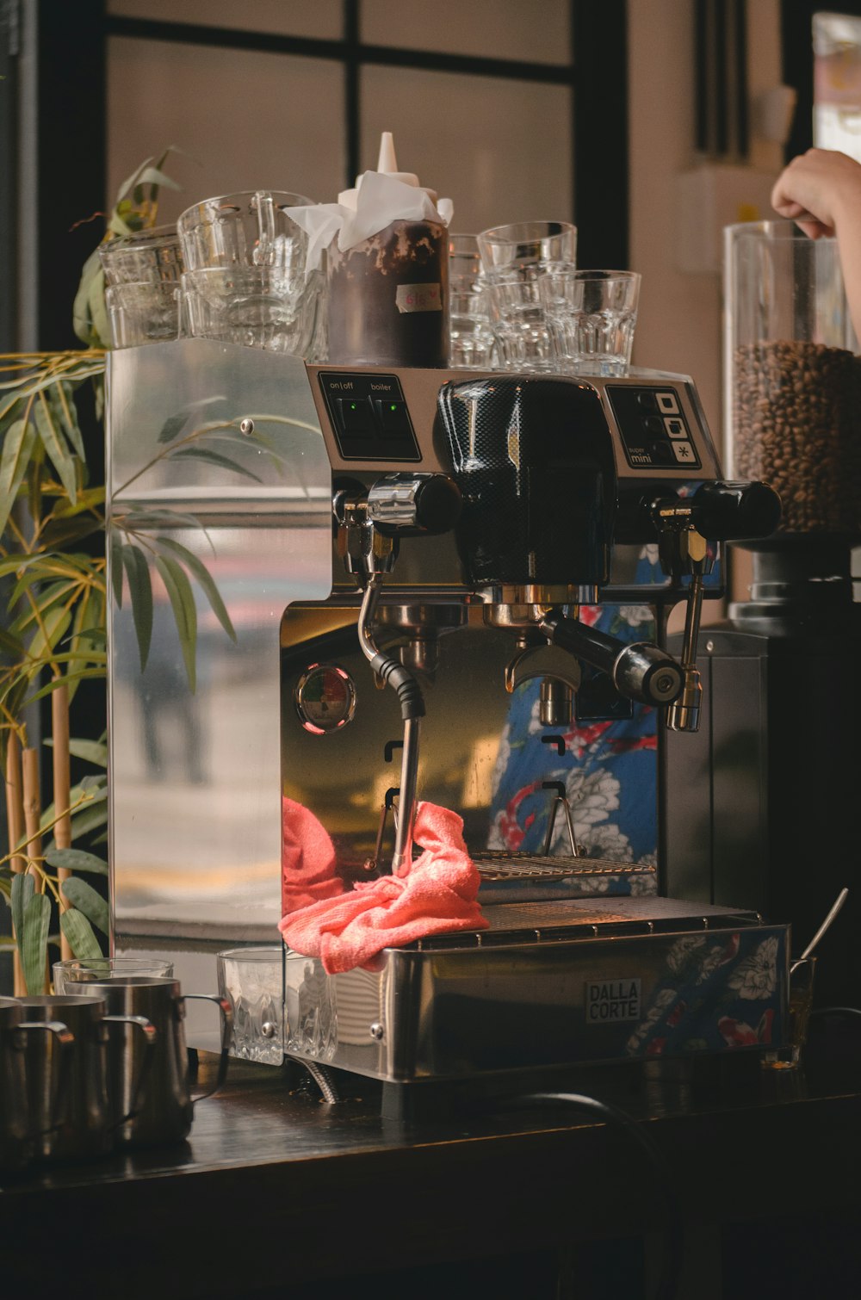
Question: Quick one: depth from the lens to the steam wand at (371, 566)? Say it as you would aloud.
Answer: one hundred forty-eight centimetres

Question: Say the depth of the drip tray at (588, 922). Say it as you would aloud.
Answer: one hundred fifty centimetres

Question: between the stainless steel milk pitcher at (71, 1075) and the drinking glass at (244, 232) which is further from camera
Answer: the drinking glass

